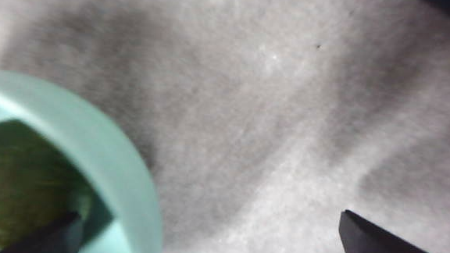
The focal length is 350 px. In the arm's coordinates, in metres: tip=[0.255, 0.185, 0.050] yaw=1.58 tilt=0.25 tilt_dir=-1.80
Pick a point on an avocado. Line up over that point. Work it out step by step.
Avocado: at (1, 201)
Going straight down, the gripper lands at: (227, 189)
Error right in the picture ≈ -0.061 m
Error up in the picture ≈ 0.012 m, ignoring height (the point only appears below the landing spot because of the viewpoint)
Picture right, in the arm's axes = (cos(yaw), sin(yaw)) = (cos(1.58), sin(1.58)) = (-0.009, 1.000)
Picture up, in the arm's axes = (-sin(yaw), cos(yaw)) = (-1.000, -0.009)
Move = error right * picture right + error up * picture up = -0.061 * (-0.009, 1.000) + 0.012 * (-1.000, -0.009) = (-0.011, -0.061) m
Target = tip + move = (0.255, 0.185) + (-0.011, -0.061) = (0.244, 0.124) m
Length of the move = sqrt((-0.011)^2 + (-0.061)^2) = 0.062 m
Lined up to begin with (within 0.02 m)? 0.062 >= 0.02, so no
